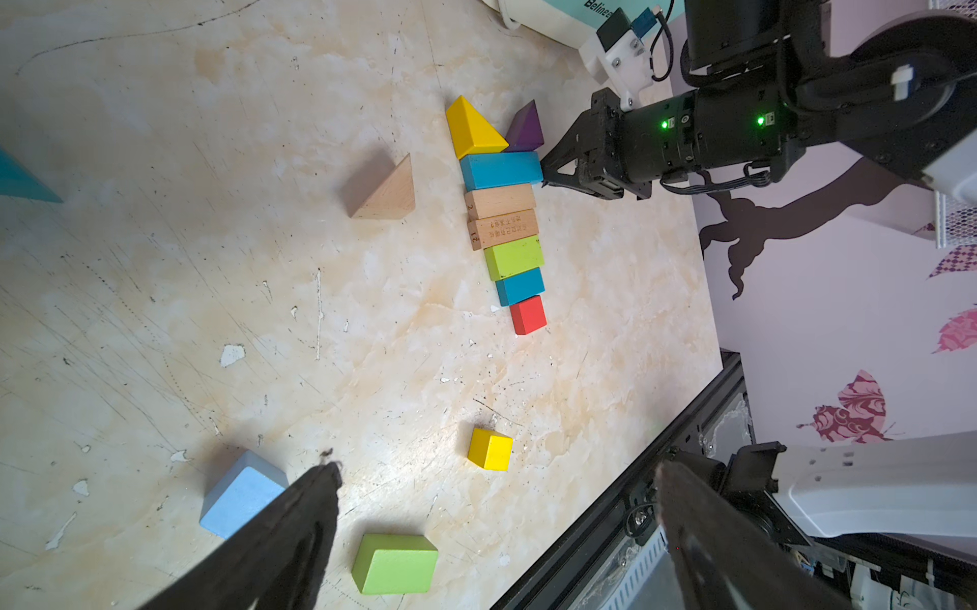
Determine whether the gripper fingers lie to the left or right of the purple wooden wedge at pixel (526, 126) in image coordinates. left
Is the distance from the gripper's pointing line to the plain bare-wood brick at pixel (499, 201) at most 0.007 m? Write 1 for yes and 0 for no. 0
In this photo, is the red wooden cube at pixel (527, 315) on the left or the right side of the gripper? right
